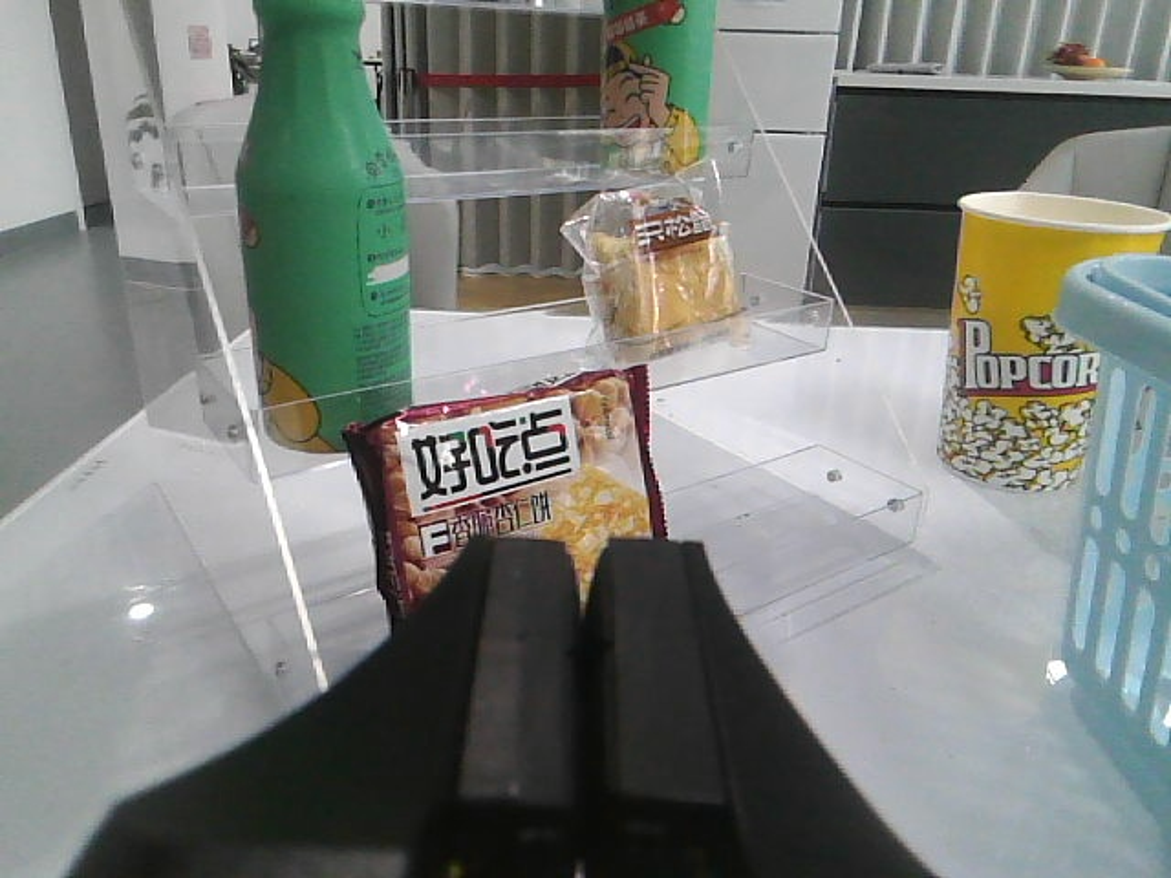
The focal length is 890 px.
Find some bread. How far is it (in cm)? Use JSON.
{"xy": [668, 275], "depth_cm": 47.9}
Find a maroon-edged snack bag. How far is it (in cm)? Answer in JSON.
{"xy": [515, 483], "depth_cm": 37.1}
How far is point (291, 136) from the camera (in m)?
0.338
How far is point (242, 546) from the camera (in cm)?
50.2
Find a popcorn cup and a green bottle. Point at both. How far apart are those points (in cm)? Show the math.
Popcorn cup: at (1034, 337), depth ≈ 54.4 cm
Green bottle: at (326, 220), depth ≈ 34.4 cm
Offset across the image ≈ 37.0 cm
Depth offset = 54.4 - 34.4 = 20.0 cm
Distance = √(offset across the image² + depth offset²) = √(37.0² + 20.0²) = 42.1 cm
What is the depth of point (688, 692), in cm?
8.3
